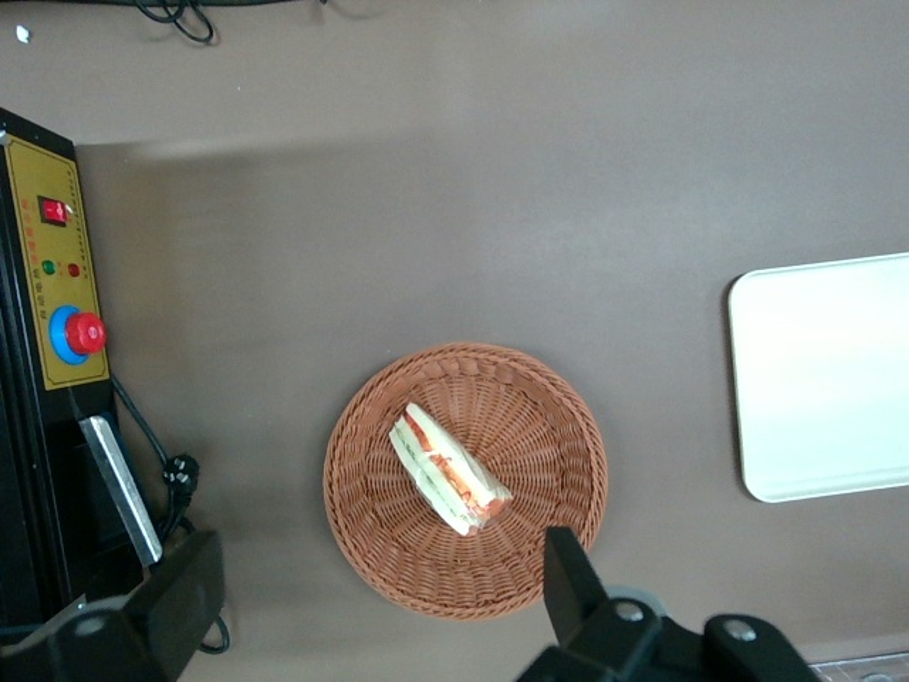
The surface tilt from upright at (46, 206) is 2 degrees.
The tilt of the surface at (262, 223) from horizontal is 0 degrees.
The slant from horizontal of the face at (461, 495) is 41 degrees.
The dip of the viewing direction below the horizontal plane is 87 degrees.
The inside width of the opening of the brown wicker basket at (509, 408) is 0.278 m.
